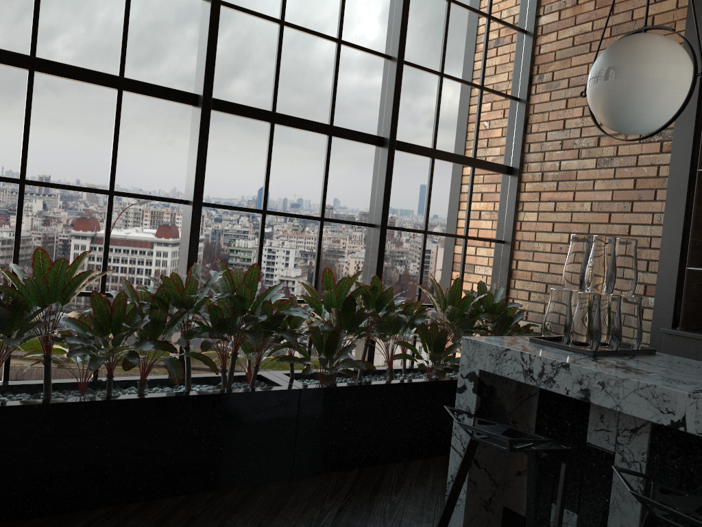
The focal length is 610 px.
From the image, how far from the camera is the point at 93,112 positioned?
2932 millimetres

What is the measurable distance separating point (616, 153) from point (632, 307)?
199 cm

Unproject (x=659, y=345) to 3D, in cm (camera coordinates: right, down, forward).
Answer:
(182, 48, 359)

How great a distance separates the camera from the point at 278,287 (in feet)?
9.92

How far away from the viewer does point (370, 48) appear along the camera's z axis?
3.79 metres

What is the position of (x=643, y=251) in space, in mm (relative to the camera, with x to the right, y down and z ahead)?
(1788, -73, 3717)

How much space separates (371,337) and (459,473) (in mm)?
1859

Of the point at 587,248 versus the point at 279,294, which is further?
the point at 279,294

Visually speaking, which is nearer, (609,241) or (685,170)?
(609,241)

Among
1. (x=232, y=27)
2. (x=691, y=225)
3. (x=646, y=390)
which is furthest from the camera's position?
(x=691, y=225)

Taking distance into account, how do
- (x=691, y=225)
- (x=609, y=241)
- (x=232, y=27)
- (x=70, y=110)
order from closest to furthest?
(x=609, y=241) < (x=70, y=110) < (x=232, y=27) < (x=691, y=225)

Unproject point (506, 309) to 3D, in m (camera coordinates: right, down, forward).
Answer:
(0.99, 0.30, 3.89)

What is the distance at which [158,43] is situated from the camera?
3076mm

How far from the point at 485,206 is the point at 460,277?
0.56 metres

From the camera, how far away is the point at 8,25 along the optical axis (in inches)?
107

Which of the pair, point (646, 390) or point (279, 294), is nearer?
point (646, 390)

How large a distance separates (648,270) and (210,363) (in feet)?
8.71

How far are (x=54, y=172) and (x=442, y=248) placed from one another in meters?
2.50

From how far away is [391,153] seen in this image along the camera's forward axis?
385cm

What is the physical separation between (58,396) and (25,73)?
146 centimetres

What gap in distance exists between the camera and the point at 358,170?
3.82 metres

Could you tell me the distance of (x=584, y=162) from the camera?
410cm

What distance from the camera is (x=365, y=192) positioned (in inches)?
152
